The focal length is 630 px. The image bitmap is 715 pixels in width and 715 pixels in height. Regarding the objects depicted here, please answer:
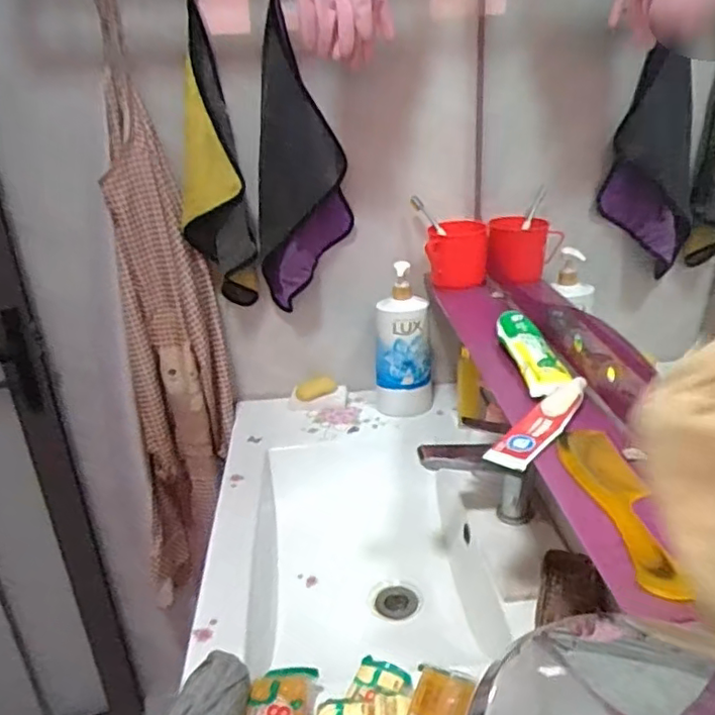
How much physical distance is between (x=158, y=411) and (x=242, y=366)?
171 millimetres

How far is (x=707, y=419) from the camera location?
0.234 metres

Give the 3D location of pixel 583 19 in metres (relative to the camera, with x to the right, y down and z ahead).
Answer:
(0.352, -0.527, 0.975)

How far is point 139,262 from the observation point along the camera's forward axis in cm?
103.1

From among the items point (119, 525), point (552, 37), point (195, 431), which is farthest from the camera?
point (119, 525)

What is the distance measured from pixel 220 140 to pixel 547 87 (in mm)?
538

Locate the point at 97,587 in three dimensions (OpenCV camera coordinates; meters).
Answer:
(-0.571, 0.504, 1.373)

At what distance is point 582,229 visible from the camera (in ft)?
3.624

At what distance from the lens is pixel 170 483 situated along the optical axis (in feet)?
3.859

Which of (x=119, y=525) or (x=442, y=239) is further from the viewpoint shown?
(x=119, y=525)

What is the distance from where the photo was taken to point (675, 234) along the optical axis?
108.2 cm

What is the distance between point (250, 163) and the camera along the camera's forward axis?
1.034m

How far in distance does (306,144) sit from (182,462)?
610 mm

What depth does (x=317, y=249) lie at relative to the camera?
42.81 inches

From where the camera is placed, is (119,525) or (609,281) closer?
(609,281)

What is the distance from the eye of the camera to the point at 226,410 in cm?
114.6

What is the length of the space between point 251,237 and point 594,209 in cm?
59.9

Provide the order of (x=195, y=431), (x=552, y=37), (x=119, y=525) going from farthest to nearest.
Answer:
(x=119, y=525), (x=195, y=431), (x=552, y=37)

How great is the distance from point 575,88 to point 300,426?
2.393 ft

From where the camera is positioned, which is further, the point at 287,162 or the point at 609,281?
the point at 609,281

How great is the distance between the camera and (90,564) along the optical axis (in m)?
1.362

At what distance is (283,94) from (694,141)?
27.06 inches

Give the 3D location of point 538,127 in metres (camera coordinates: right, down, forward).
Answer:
(0.304, -0.386, 1.050)
